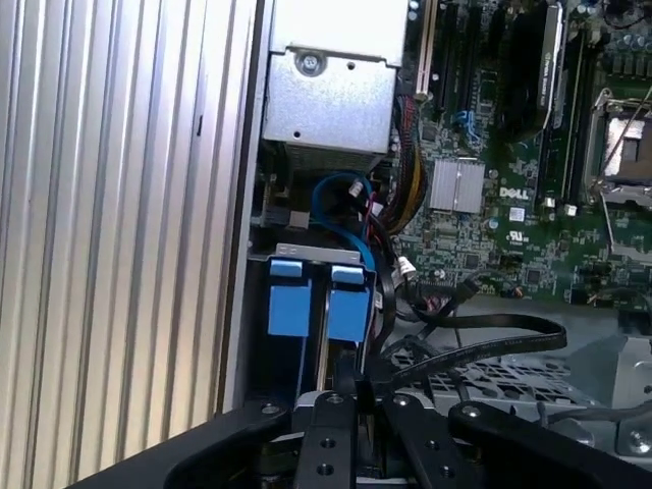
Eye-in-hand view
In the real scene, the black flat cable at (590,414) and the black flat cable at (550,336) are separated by 9.8 centimetres, point to point.
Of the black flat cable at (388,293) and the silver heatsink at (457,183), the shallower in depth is the black flat cable.
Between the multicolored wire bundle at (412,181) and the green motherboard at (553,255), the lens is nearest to the multicolored wire bundle.
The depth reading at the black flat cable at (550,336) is 18.9 centimetres.
